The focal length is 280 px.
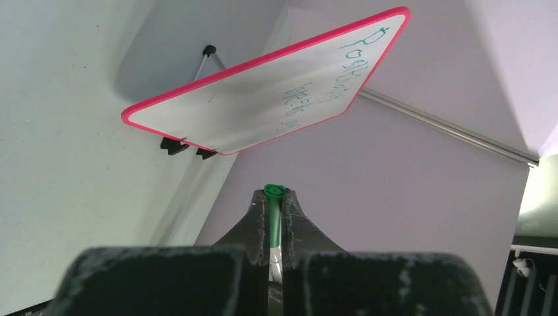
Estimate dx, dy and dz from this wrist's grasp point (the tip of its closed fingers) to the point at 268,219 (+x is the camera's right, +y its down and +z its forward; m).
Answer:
(-0.003, 0.002, -0.051)

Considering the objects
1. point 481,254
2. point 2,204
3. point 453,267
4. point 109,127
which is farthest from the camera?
point 481,254

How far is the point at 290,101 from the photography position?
412 millimetres

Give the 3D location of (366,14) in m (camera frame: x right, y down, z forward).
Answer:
(0.213, -0.357, 0.697)

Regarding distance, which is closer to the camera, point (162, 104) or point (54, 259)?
point (162, 104)

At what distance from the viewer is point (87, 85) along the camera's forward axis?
0.244m

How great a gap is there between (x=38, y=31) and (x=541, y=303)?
2.691 meters

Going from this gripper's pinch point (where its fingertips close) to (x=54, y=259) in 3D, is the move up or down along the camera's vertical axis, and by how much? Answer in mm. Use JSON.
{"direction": "down", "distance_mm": 86}

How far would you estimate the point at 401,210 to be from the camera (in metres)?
0.912

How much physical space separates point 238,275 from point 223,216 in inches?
35.25

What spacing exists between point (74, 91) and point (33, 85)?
34 millimetres

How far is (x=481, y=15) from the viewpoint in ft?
1.905

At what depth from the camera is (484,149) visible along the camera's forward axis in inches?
36.71

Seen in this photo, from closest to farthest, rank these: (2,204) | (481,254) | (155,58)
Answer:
(2,204) → (155,58) → (481,254)

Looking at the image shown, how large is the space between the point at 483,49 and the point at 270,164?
646mm

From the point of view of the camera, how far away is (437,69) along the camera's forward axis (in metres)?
0.766

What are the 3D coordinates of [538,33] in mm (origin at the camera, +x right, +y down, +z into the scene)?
(518, -250, 566)

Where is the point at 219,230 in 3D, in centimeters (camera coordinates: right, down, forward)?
(-19.4, 22.6, 88.9)

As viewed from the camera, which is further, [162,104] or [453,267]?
[162,104]

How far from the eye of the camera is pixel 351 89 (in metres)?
0.475

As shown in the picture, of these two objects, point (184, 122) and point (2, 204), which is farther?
point (184, 122)

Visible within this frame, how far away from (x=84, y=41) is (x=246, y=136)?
1.085 feet

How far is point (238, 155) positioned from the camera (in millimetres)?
941

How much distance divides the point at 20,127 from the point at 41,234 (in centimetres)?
11.6

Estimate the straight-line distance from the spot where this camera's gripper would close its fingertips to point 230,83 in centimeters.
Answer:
16.7

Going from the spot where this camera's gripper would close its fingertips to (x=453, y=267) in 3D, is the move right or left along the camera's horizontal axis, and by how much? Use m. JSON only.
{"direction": "right", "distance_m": 0.022}

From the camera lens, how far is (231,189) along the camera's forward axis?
91.6 cm
